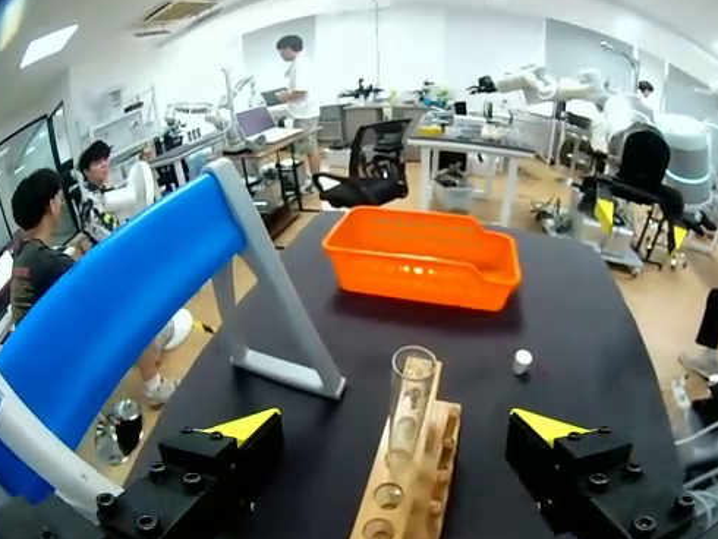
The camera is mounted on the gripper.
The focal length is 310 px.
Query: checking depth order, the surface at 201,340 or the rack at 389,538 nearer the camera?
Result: the rack at 389,538
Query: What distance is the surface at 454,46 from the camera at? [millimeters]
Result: 3692 mm
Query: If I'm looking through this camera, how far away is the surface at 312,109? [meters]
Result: 2.538 m
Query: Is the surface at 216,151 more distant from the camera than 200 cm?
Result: yes
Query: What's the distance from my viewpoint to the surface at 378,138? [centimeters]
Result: 194.8 cm
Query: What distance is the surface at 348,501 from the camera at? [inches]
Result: 9.5 in
